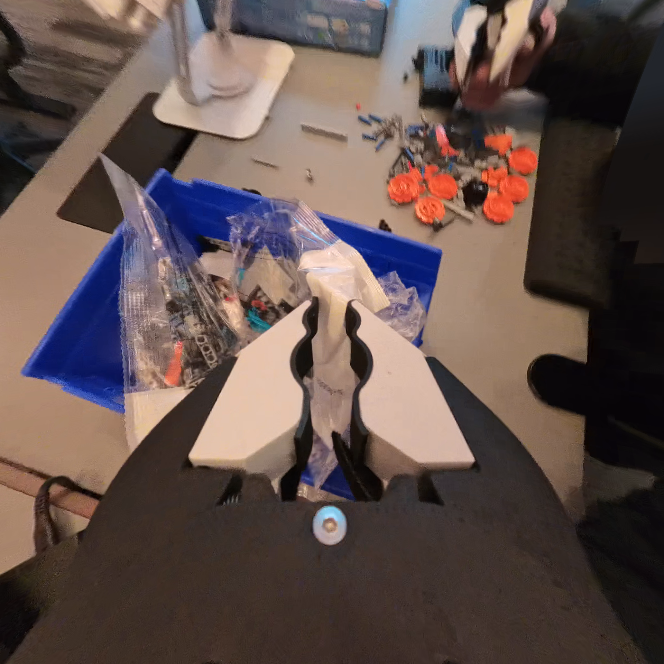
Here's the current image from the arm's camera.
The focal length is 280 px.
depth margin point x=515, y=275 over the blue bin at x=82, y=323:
4.7 in
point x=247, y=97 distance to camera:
17.3 in
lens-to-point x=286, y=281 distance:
7.6 in
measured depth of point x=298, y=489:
8.8 in
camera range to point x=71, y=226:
14.5 in
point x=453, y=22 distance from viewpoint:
12.8 in
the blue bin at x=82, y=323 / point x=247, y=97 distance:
16.6 in
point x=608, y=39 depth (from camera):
13.8 in
